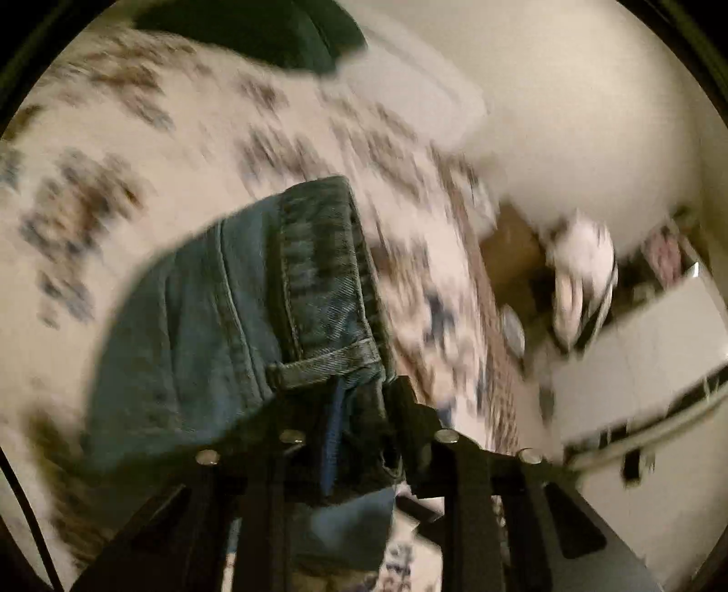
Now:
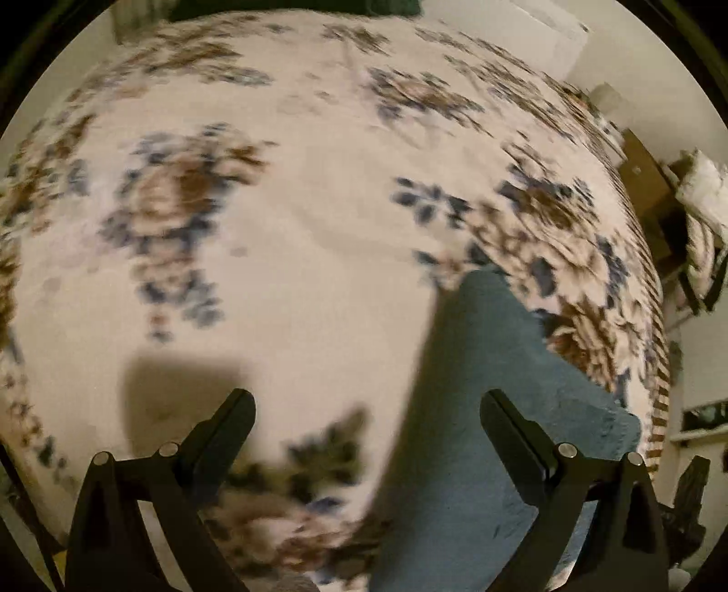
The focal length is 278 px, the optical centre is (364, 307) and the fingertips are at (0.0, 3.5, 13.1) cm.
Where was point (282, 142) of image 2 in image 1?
[159, 189]
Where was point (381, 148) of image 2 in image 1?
[232, 209]
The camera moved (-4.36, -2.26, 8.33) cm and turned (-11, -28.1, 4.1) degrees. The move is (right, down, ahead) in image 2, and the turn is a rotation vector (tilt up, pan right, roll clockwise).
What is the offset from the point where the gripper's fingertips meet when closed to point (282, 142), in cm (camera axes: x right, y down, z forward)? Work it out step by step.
In image 1: (159, 189)
Lens distortion: too large to triangulate
Estimated depth ≈ 25.6 cm
Right of the camera ≈ -9.0 cm
Down from the camera ≈ -18.0 cm
From the fingertips = (right, down, depth) - fingertips = (-9.0, -18.0, 25.6) - (0.0, 3.5, 13.1) = (-9.0, -21.5, 12.5) cm
Would the fingertips close on that exact spot? no
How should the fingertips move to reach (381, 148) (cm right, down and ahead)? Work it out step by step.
In image 1: (232, 209)
Lens distortion: too large to triangulate
Estimated depth ≈ 27.8 cm
Right of the camera ≈ 1.9 cm
Down from the camera ≈ -18.0 cm
From the fingertips = (right, down, depth) - fingertips = (1.9, -18.0, 27.8) - (0.0, 3.5, 13.1) = (1.9, -21.5, 14.7) cm
Would the fingertips close on that exact spot? no
